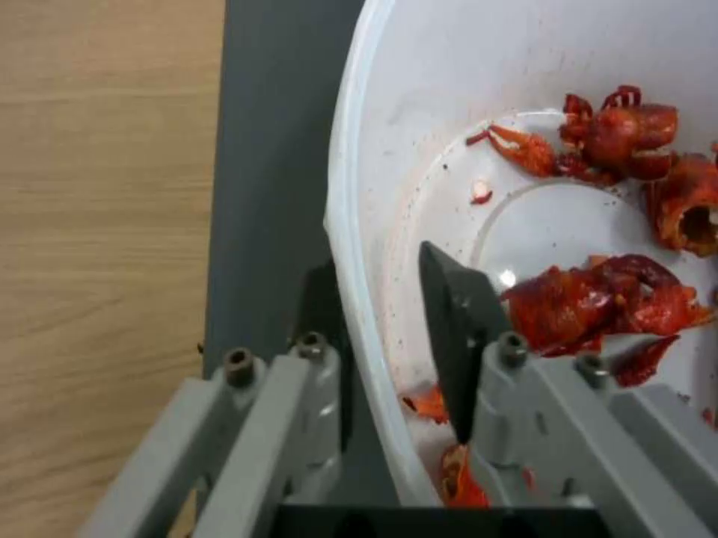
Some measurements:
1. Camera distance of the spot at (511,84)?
181 millimetres.
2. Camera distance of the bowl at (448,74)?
165 millimetres.
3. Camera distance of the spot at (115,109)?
223 millimetres.
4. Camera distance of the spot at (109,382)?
168 millimetres.
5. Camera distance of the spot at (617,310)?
148 millimetres.
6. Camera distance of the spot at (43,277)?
185 millimetres.
